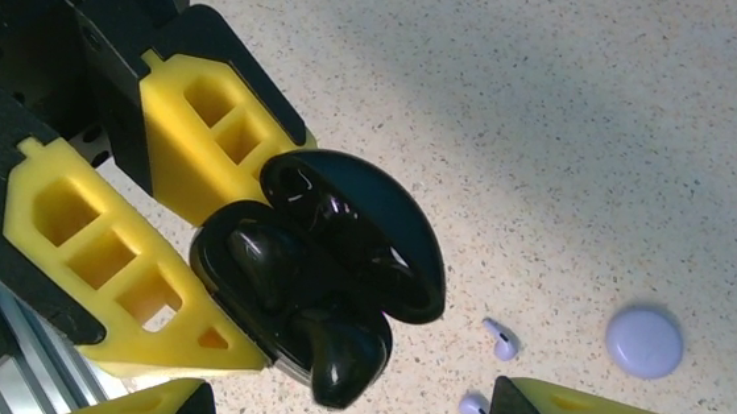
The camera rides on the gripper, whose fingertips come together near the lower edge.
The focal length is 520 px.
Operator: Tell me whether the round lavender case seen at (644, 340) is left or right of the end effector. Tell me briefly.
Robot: Going by the photo, right.
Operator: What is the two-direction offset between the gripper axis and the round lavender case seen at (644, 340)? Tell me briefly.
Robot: Move 20.6 centimeters to the right and 16.6 centimeters down.
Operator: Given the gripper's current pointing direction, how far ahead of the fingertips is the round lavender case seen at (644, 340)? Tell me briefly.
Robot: The round lavender case seen at (644, 340) is 21.2 centimeters ahead.
